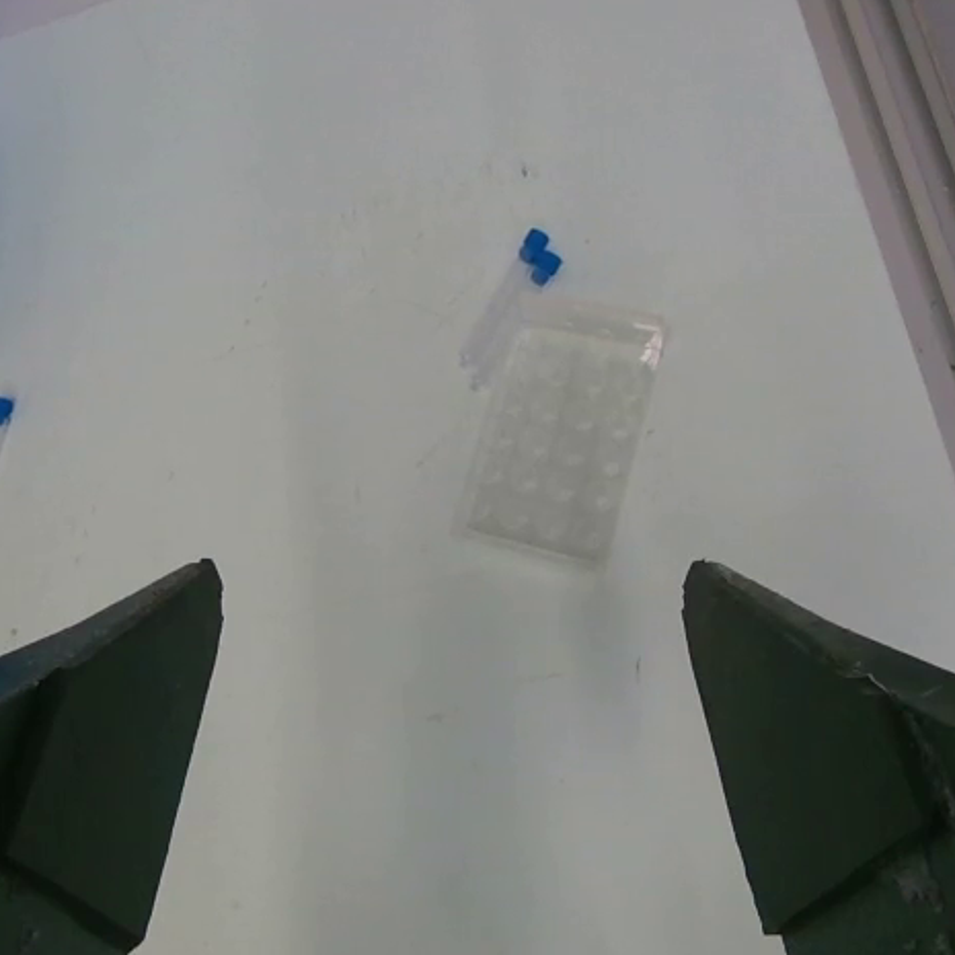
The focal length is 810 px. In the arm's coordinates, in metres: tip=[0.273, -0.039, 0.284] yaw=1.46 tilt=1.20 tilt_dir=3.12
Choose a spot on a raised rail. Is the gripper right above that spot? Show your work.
Raised rail: pixel (941, 296)
Going straight down, the gripper lands at: (579, 674)
Error right in the picture ~ 0.195 m
Error up in the picture ~ 0.185 m
Picture right, in the arm's axes = (cos(yaw), sin(yaw)) = (cos(1.46), sin(1.46)) = (0.111, 0.994)
Picture up, in the arm's axes = (-sin(yaw), cos(yaw)) = (-0.994, 0.111)
Move = error right * picture right + error up * picture up = 0.195 * (0.111, 0.994) + 0.185 * (-0.994, 0.111) = (-0.162, 0.214) m
Target = tip + move = (0.273, -0.039) + (-0.162, 0.214) = (0.111, 0.175) m
Distance to move = sqrt((-0.162)**2 + 0.214**2) = 0.268 m
Lined up (within 0.02 m)? 0.268 >= 0.02, so no
